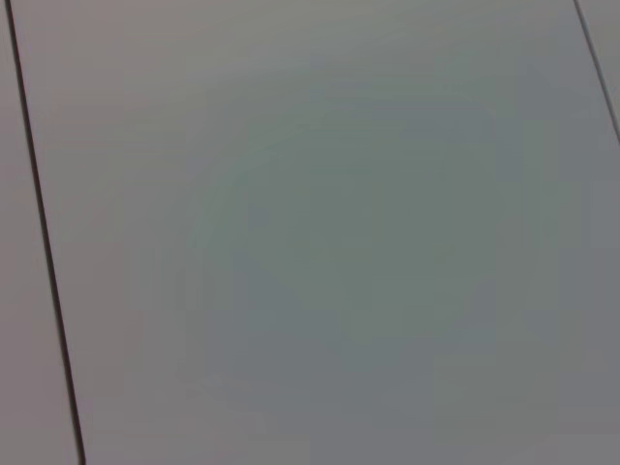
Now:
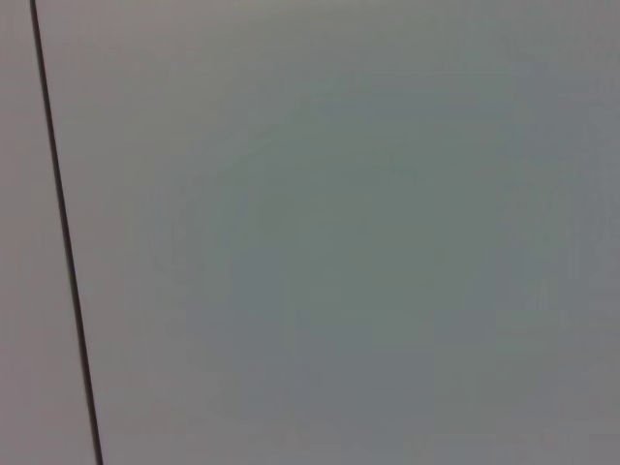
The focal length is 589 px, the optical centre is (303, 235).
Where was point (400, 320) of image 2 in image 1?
[388, 366]
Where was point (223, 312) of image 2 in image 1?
[212, 365]
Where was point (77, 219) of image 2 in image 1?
[65, 278]
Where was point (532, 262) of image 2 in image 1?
[513, 303]
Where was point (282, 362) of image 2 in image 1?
[272, 414]
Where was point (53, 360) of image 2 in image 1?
[44, 421]
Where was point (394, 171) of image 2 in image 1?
[376, 220]
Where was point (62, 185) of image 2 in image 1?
[50, 245]
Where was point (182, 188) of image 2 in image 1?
[169, 243]
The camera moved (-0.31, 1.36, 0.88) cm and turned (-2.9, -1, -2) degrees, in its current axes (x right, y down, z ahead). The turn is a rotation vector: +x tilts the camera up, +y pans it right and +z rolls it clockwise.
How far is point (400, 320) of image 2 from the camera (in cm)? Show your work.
In image 1: (388, 366)
Lens distortion: small
With the camera's turn undone = (388, 366) rotated by (2.9, 1, 2) degrees = (394, 338)
Disparity in y = 338 - 320 = 18 px
Pixels from centre = 338 - 235 = 103 px
Depth = (focal length * move down - pixels from centre * move ahead) / disparity = (589 * 1.36 - 103 * 0.88) / 18 = (801.04 - 90.64) / 18 = 710.4 / 18 = 39.5 cm
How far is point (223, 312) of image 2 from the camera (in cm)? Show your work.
In image 1: (212, 365)
Lens distortion: small
With the camera's turn undone = (212, 365) rotated by (2.9, 1, 2) degrees = (219, 331)
Disparity in y = 331 - 312 = 19 px
Pixels from centre = 331 - 235 = 96 px
Depth = (focal length * move down - pixels from centre * move ahead) / disparity = (589 * 1.36 - 96 * 0.88) / 19 = (801.04 - 84.48) / 19 = 716.56 / 19 = 37.7 cm
